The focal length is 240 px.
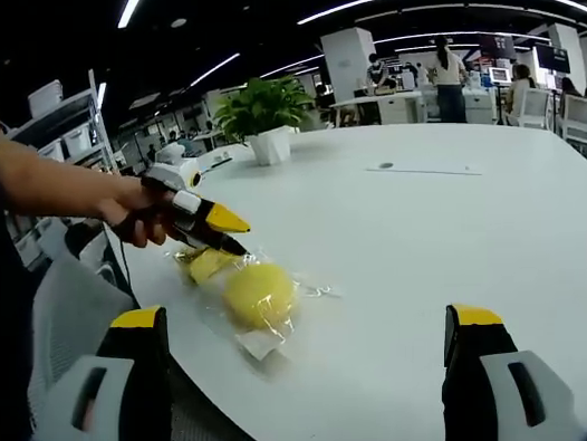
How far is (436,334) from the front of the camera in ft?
0.58

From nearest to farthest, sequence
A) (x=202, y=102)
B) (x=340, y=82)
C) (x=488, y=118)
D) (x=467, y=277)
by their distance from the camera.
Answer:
(x=467, y=277), (x=488, y=118), (x=340, y=82), (x=202, y=102)

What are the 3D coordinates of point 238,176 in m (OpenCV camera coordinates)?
(-0.205, -0.159, 0.844)

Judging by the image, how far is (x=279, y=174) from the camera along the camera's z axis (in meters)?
0.73

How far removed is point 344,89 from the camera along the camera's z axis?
15.913ft

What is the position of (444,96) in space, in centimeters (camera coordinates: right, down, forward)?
(162.8, -132.6, 189.7)

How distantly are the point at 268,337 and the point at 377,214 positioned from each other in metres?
0.27

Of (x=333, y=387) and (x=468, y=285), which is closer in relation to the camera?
(x=333, y=387)

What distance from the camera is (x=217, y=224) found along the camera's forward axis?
0.771ft

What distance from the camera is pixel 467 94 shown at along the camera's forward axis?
192.7 cm

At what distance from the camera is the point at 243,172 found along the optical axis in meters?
0.88

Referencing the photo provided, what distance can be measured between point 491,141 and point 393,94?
2847 mm

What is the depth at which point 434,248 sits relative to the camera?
0.28 metres

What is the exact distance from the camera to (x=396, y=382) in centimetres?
15.4

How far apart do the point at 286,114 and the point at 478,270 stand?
2.366 ft

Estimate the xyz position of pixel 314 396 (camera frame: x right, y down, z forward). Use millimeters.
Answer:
(16, 158, 166)

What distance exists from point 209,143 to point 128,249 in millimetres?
5651

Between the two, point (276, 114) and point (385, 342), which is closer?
point (385, 342)

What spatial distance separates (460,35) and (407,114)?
188.65 inches

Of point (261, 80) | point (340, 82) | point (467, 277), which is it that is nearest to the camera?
point (467, 277)

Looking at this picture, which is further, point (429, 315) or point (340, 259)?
point (340, 259)

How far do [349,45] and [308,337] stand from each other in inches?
231.80

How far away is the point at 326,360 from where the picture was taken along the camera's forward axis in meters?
0.20
